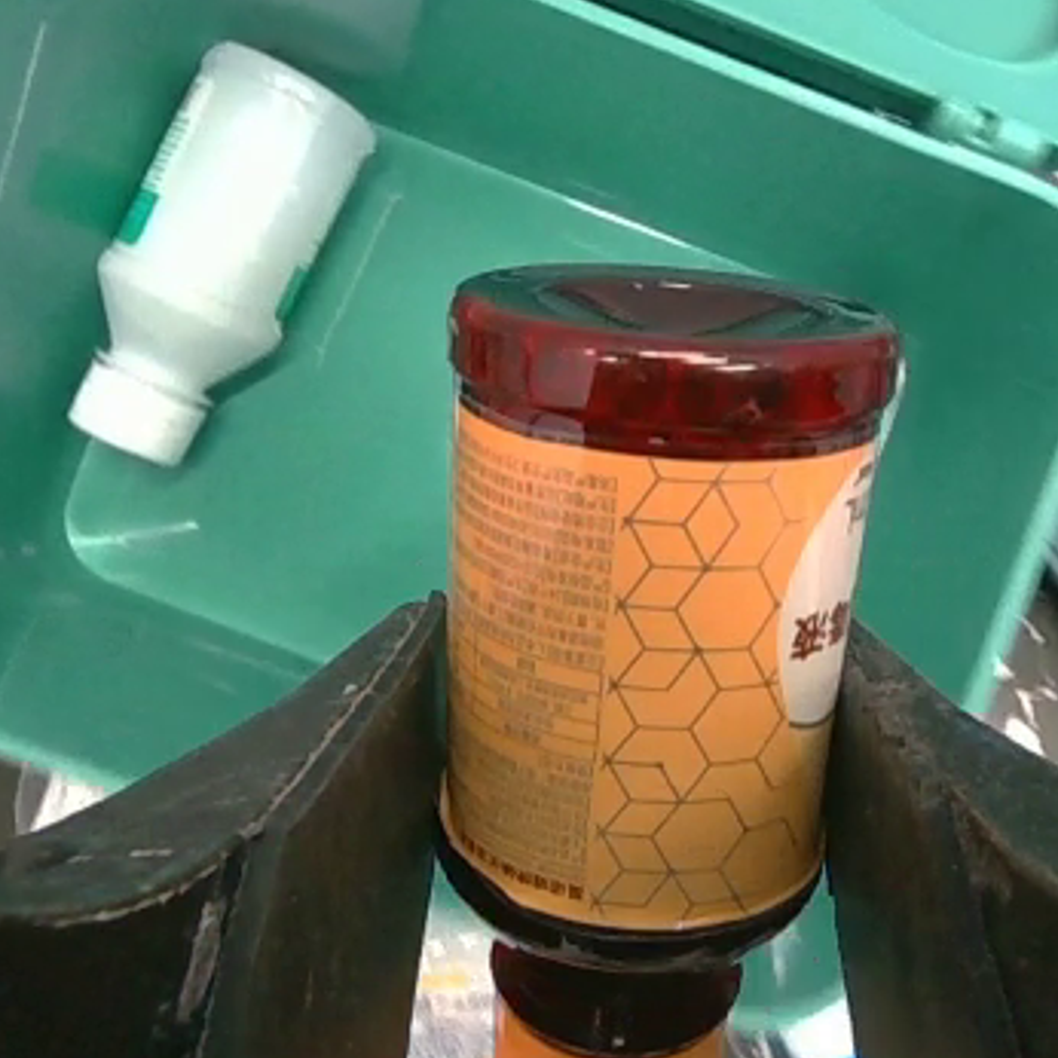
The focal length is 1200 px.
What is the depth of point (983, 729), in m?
0.099
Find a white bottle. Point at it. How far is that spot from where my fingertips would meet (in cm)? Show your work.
Where the fingertips would meet: at (630, 628), depth ≈ 14.9 cm
White bottle: at (261, 154), depth ≈ 28.0 cm
Ahead = object depth - fingertip depth = 28.0 - 14.9 = 13.1 cm
Right of the fingertips ≈ -8.8 cm
Down from the fingertips ≈ -9.4 cm
Total distance = sqrt(ahead^2 + right^2 + down^2) = sqrt(13.1^2 + (-8.8)^2 + (-9.4)^2) = 18.4 cm
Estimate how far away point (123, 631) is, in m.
0.300
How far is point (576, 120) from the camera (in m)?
0.262
